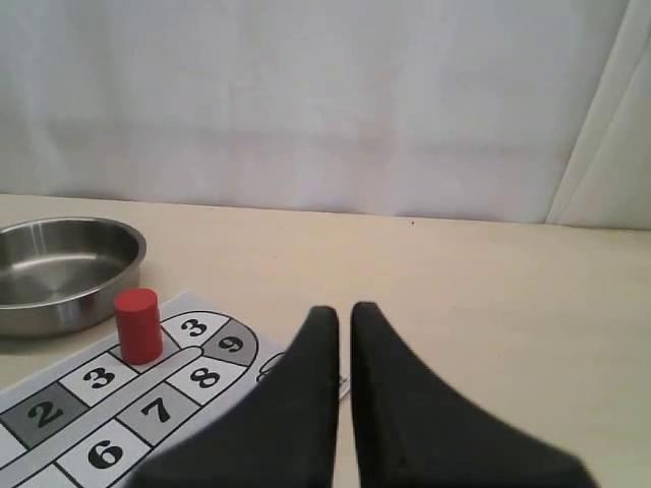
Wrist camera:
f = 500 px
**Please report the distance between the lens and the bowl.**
~53.5 centimetres

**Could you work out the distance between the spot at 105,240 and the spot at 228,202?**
~21.0 centimetres

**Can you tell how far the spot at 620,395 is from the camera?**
~42.5 centimetres

